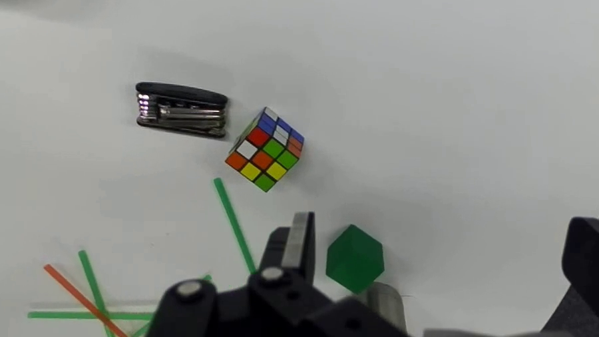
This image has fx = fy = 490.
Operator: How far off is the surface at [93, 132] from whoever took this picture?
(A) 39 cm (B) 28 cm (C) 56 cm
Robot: C
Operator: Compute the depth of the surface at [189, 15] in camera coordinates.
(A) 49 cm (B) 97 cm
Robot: A
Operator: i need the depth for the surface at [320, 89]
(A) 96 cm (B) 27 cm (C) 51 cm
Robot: C
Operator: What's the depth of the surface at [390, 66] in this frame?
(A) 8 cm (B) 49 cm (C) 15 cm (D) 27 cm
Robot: B
